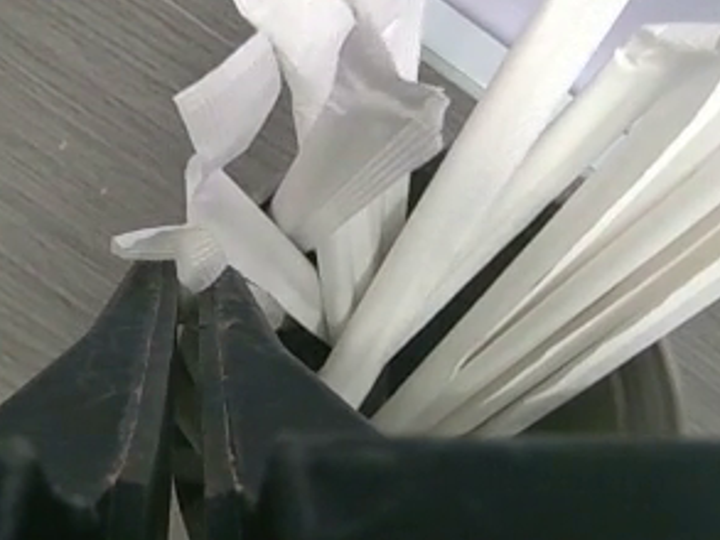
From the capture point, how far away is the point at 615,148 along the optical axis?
0.589 feet

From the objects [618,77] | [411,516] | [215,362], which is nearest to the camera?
[411,516]

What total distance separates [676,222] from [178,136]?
200 mm

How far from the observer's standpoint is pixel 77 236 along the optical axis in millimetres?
311

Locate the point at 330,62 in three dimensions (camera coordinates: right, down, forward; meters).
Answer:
(-0.005, -0.032, 0.147)

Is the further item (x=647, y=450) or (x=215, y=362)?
(x=215, y=362)

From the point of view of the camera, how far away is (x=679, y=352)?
0.386 m

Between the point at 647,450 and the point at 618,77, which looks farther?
the point at 618,77

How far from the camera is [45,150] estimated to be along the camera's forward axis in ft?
1.018

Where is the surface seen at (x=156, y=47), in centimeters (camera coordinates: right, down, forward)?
(-7.2, -7.8, 32.9)

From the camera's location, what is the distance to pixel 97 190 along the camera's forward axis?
0.315m

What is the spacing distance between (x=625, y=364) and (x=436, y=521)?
0.176 m

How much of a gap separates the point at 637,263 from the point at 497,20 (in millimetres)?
231

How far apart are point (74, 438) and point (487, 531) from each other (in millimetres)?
54

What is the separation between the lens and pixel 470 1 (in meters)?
0.381

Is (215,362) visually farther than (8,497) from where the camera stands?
Yes

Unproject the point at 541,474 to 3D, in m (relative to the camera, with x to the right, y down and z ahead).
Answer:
(0.006, 0.007, 0.036)

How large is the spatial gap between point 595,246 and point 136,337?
97mm

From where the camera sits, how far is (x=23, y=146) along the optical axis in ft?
1.010

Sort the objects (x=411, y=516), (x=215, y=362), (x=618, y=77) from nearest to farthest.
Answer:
(x=411, y=516) < (x=215, y=362) < (x=618, y=77)

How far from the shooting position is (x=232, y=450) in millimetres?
81

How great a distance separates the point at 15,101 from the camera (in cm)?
30.9
